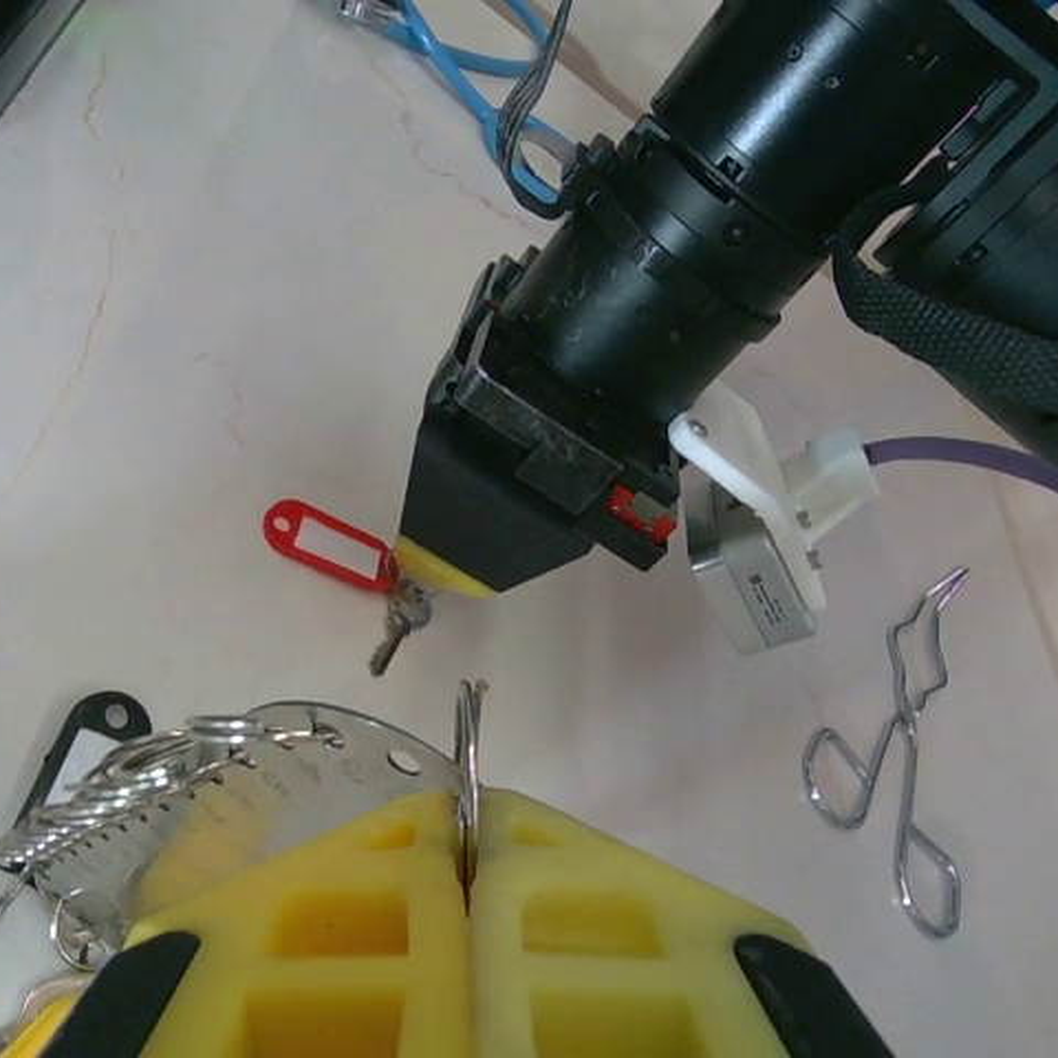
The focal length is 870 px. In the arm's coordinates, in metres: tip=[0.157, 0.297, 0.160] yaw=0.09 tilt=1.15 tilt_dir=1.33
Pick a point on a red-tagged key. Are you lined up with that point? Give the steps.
Red-tagged key: pixel (314, 538)
Spot straight below the gripper: (85, 958)
Gap right in the picture ≈ 0.045 m
Gap up in the picture ≈ 0.128 m
Picture right, in the arm's axes = (cos(yaw), sin(yaw)) = (cos(0.09), sin(0.09)) = (0.996, 0.090)
Picture up, in the arm's axes = (-sin(yaw), cos(yaw)) = (-0.090, 0.996)
Move = gap right × picture right + gap up × picture up = 0.045 × (0.996, 0.090) + 0.128 × (-0.090, 0.996) = (0.033, 0.132) m
New position = tip + move = (0.157, 0.297) + (0.033, 0.132) = (0.190, 0.429) m
Length of the move = √(0.033² + 0.132²) = 0.136 m
Lined up (within 0.02 m)? 0.136 ≥ 0.02, so no
